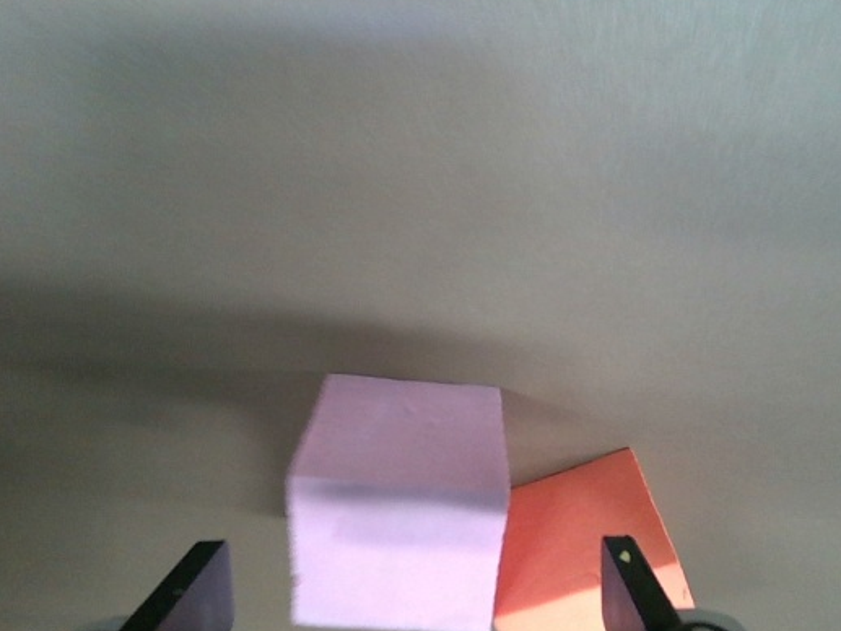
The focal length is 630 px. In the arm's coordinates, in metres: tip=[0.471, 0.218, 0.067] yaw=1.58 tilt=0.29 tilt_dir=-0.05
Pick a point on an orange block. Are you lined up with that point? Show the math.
Orange block: pixel (562, 513)
Going straight down, the gripper lands at: (421, 506)
Offset right in the image: about 0.047 m
Offset up in the image: about -0.033 m
Image right, in the arm's axes = (cos(yaw), sin(yaw)) = (cos(1.58), sin(1.58)) = (-0.009, 1.000)
Image up, in the arm's axes = (-sin(yaw), cos(yaw)) = (-1.000, -0.009)
Move = offset right * image right + offset up * image up = 0.047 * (-0.009, 1.000) + (-0.033) * (-1.000, -0.009) = (0.033, 0.047) m
Goal = tip + move = (0.471, 0.218) + (0.033, 0.047) = (0.504, 0.265) m
Length of the move = sqrt(0.033^2 + 0.047^2) = 0.057 m
Lined up (within 0.02 m)? 0.057 >= 0.02, so no
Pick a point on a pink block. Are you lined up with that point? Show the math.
Pink block: pixel (399, 472)
Going straight down, the gripper lands at: (421, 506)
Offset right in the image: about -0.007 m
Offset up in the image: about 0.007 m
Image right, in the arm's axes = (cos(yaw), sin(yaw)) = (cos(1.58), sin(1.58)) = (-0.009, 1.000)
Image up, in the arm's axes = (-sin(yaw), cos(yaw)) = (-1.000, -0.009)
Move = offset right * image right + offset up * image up = -0.007 * (-0.009, 1.000) + 0.007 * (-1.000, -0.009) = (-0.007, -0.007) m
Goal = tip + move = (0.471, 0.218) + (-0.007, -0.007) = (0.464, 0.211) m
Length of the move = sqrt((-0.007)^2 + (-0.007)^2) = 0.010 m
Lined up (within 0.02 m)? 0.010 < 0.02, so yes
